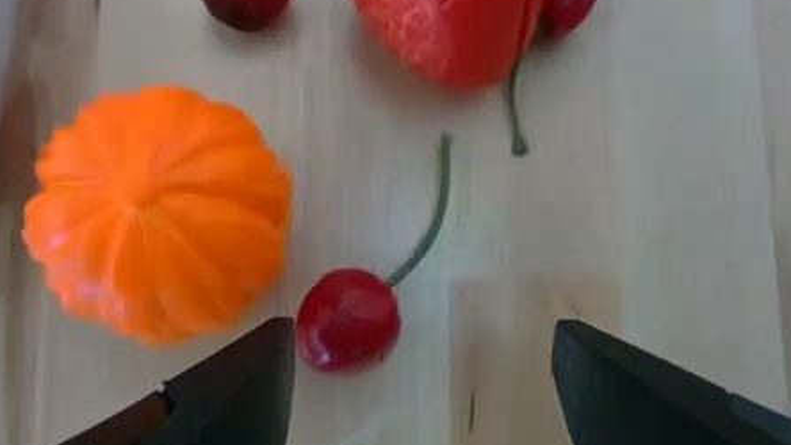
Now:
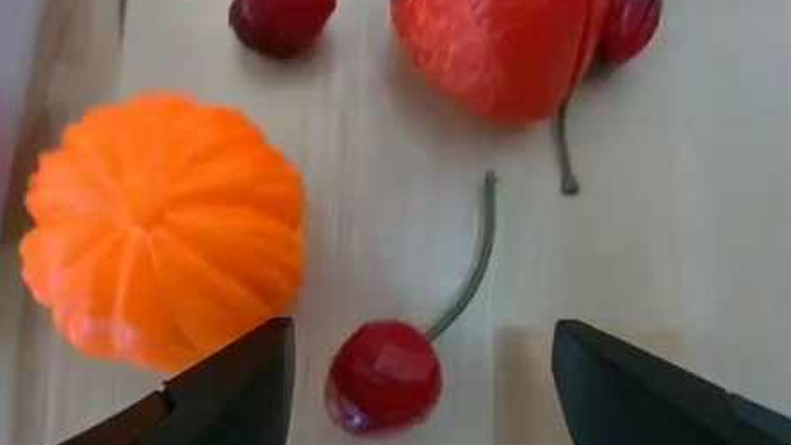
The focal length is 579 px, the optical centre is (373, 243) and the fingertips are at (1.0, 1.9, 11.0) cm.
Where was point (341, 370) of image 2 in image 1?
[308, 315]
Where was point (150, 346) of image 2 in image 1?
[137, 316]
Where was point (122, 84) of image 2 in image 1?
[100, 58]
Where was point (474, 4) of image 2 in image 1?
out of view
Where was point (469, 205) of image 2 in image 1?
[426, 165]
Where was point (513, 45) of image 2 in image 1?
[462, 16]
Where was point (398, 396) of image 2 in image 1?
[360, 336]
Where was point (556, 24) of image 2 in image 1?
out of view
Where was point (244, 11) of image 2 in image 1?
out of view
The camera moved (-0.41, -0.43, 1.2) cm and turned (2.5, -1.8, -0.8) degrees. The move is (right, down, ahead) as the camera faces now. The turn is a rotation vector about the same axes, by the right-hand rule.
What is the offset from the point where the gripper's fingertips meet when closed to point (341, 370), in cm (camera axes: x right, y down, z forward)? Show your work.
Same point in image 1: (308, 315)
Lens distortion: small
With the camera's turn undone = (308, 315) rotated by (-2.5, 1.8, 0.8) degrees = (325, 340)
Parallax in y = 340 - 370 = -30 px
Pixels from centre = 340 - 243 = 97 px
Depth = (focal length * move down - pixels from centre * move ahead) / parallax = (579 * (-0.43) - 97 * 1.2) / (-30) = (-248.97 - 116.4) / (-30) = -365.37 / (-30) = 12.2 cm
Right of the camera = (x - centre x) * depth / focal length = (341 - 373) * 12.2 / 579 = -0.7 cm
Down from the camera = (y - centre y) * depth / focal length = (370 - 243) * 12.2 / 579 = 2.7 cm
Offset = (right, down, depth) - fingertips = (-0.7, 2.7, 12.2) - (1.0, 1.9, 11.0) = (-1.7, 0.8, 1.2) cm
Between the fingers? maybe
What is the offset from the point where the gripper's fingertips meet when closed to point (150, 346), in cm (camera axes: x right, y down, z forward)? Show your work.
Same point in image 1: (137, 316)
Lens distortion: small
With the camera's turn undone = (137, 316) rotated by (-2.5, 1.8, 0.8) degrees = (155, 338)
Parallax in y = 338 - 346 = -8 px, too small to triangulate
Depth by eye: about 9.6 cm
Right of the camera = (x - centre x) * depth / focal length = (150 - 373) * 9.6 / 579 = -3.7 cm
Down from the camera = (y - centre y) * depth / focal length = (346 - 243) * 9.6 / 579 = 1.7 cm
Offset = (right, down, depth) - fingertips = (-3.7, 1.7, 9.6) - (1.0, 1.9, 11.0) = (-4.7, -0.2, -1.4) cm
Between the fingers? maybe
